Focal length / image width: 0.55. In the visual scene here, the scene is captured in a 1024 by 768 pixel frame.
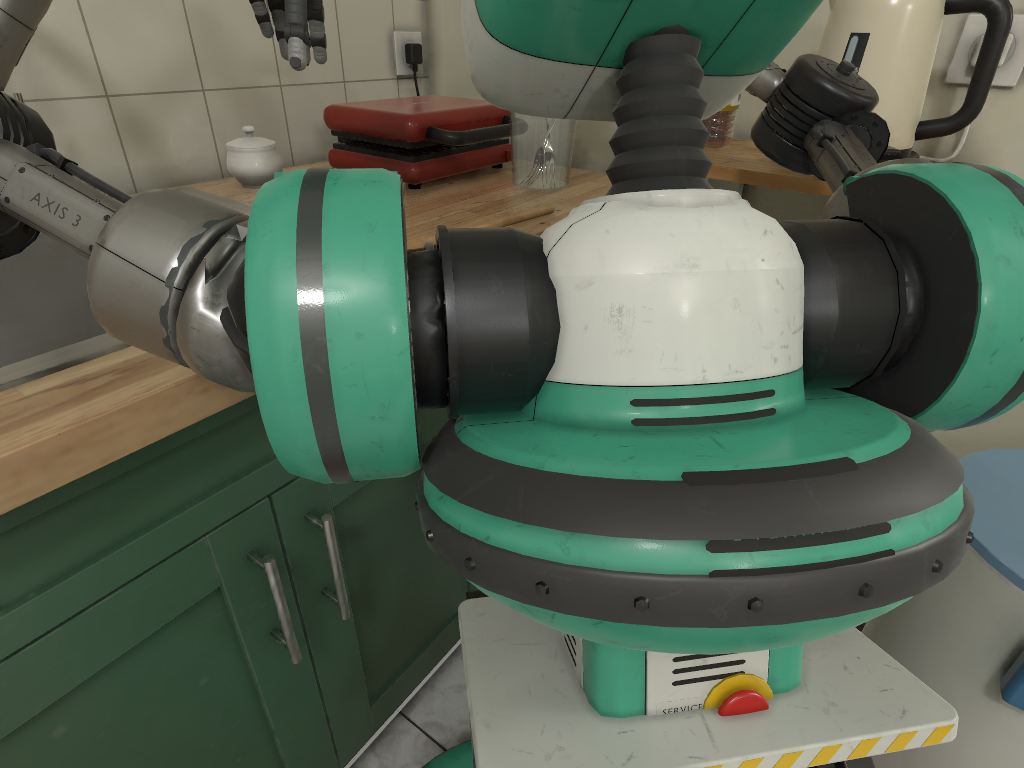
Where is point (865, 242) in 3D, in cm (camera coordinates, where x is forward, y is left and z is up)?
(37.2, -22.6, 9.1)

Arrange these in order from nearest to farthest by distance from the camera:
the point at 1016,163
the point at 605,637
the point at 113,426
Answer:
the point at 605,637, the point at 113,426, the point at 1016,163

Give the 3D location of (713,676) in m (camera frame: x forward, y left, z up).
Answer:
(0.351, -0.122, -0.177)

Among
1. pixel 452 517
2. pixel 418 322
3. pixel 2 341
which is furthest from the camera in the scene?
pixel 2 341

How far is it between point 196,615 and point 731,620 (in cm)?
56.0

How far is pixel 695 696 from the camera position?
1.154 feet

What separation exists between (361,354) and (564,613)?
0.154 m

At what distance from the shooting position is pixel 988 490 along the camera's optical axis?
77.6 cm

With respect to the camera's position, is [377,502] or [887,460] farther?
[377,502]

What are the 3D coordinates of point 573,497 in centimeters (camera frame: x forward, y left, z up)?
(26.8, -2.8, -5.2)

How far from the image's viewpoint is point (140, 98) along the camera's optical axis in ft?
2.961

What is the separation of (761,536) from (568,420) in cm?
12.8

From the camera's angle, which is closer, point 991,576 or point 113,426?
point 113,426

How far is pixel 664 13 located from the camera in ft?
1.089

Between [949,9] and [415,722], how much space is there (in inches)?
54.39

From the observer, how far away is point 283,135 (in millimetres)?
1112

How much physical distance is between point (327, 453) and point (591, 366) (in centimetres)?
15.3

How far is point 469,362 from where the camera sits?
33.1cm

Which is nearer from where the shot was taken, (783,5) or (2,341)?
(783,5)

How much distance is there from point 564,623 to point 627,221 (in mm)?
215

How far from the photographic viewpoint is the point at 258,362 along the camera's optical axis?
11.07 inches

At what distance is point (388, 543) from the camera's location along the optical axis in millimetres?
832

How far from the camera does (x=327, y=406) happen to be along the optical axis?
11.37 inches
